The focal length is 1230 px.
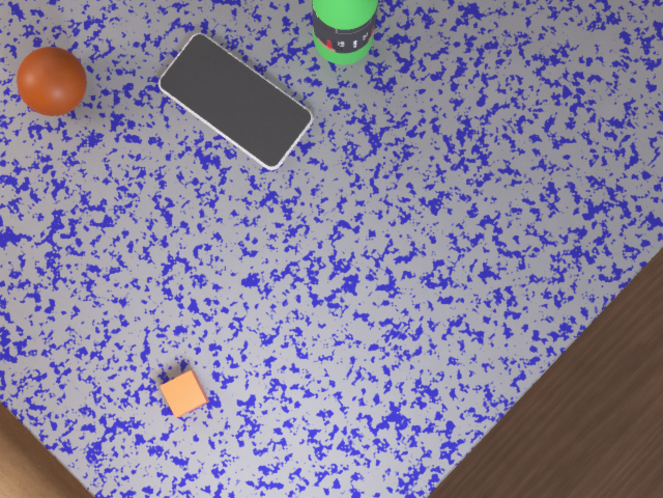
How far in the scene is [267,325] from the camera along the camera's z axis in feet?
3.904

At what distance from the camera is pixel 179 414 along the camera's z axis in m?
1.146

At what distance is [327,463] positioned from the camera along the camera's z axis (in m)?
1.174

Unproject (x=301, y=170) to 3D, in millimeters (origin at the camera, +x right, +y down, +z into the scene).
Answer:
(-29, -77, 1209)

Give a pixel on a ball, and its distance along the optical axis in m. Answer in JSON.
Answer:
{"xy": [51, 81], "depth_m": 1.153}

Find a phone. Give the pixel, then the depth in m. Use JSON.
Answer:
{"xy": [235, 101], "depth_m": 1.209}

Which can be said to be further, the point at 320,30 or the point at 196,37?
the point at 196,37

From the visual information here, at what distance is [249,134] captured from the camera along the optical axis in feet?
3.954

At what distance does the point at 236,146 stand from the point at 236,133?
0.014 meters

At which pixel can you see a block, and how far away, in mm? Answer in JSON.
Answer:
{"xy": [184, 393], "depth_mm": 1149}

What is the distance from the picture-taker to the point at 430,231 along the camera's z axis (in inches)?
47.33

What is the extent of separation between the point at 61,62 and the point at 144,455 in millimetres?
382

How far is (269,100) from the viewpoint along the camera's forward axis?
121.0 centimetres

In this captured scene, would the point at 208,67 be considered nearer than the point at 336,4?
No

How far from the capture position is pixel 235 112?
1.208 metres

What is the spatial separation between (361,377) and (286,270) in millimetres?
126

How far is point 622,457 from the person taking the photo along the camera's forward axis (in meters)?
1.830

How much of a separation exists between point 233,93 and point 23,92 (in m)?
0.202

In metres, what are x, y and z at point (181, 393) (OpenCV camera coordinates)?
(-0.140, 0.135, 1.149)
